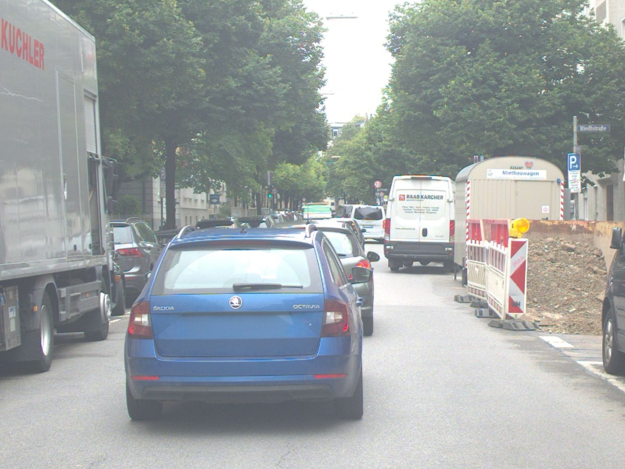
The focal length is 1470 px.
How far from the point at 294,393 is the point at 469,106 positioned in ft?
116

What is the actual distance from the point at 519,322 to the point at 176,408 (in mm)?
10785

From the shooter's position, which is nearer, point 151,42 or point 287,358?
point 287,358

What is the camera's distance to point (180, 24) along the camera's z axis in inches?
1163

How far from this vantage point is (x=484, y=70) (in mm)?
44701

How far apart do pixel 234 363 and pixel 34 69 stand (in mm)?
4059

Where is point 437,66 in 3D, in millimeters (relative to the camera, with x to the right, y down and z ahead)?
(3903, -5221, 45912)

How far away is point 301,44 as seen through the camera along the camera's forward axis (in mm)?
42472

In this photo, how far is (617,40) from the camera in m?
46.4

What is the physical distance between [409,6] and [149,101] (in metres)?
14.3

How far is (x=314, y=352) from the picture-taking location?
32.8ft

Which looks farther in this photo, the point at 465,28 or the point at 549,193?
the point at 465,28

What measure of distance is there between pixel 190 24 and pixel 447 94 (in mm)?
17196

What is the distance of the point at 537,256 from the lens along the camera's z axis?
2038 centimetres

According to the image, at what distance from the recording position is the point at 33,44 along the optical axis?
40.8ft

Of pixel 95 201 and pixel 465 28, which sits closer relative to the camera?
pixel 95 201

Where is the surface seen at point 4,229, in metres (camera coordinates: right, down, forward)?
(-2.64, -0.04, 12.61)

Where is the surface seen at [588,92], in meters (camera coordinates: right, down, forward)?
(8.59, -4.37, 45.63)

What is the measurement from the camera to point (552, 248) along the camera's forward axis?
23.6 meters

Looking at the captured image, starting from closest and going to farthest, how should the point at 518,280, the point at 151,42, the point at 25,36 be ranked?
the point at 25,36 < the point at 518,280 < the point at 151,42

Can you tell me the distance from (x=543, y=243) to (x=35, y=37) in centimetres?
1200

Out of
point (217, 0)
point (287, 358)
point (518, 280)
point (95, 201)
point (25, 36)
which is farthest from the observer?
point (217, 0)

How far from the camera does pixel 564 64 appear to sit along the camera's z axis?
46936mm
